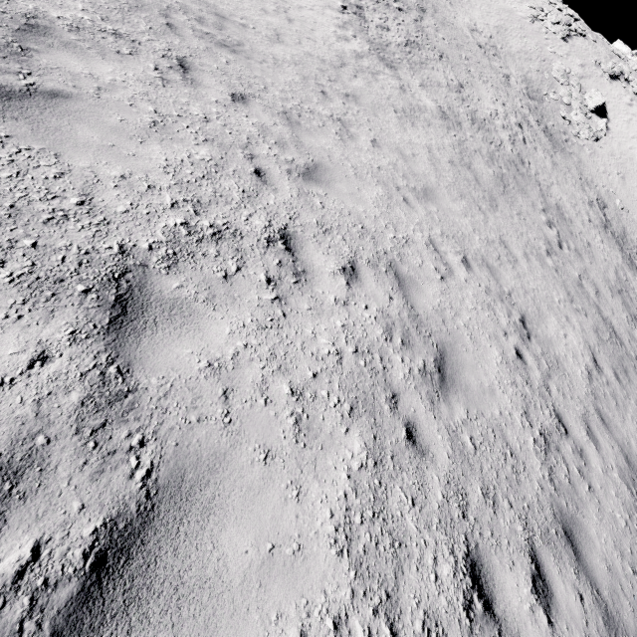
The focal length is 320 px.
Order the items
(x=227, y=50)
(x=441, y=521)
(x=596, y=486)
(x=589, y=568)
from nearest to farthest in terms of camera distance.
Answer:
(x=441, y=521)
(x=589, y=568)
(x=596, y=486)
(x=227, y=50)

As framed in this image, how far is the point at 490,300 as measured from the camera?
7059 millimetres

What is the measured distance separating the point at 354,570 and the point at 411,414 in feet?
5.71

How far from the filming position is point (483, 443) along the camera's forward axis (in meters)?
4.21

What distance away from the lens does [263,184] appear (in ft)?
15.5

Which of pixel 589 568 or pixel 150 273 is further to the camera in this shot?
pixel 589 568

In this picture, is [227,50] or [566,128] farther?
[566,128]

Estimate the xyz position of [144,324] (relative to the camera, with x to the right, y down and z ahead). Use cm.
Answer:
(-141, 5, 259)

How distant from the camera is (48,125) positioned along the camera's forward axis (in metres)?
3.19

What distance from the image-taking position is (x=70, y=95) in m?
3.62

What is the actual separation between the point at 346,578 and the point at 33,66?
235 inches

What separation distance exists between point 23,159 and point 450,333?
5732 millimetres

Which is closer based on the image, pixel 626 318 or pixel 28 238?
pixel 28 238

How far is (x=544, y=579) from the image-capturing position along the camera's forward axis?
11.4 feet

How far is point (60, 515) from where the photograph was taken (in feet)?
5.73

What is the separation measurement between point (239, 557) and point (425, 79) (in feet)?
64.0

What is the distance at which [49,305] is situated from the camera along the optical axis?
229 centimetres

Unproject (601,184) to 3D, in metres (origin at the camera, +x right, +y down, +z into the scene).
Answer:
(23.87, -11.28, 26.84)

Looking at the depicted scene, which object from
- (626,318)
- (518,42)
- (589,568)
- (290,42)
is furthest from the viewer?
(518,42)

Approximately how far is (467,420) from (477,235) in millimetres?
6483

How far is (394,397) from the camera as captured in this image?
3.73 meters

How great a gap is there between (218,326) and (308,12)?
50.3ft

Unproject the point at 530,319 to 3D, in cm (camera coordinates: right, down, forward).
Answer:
(522, 4, 782)
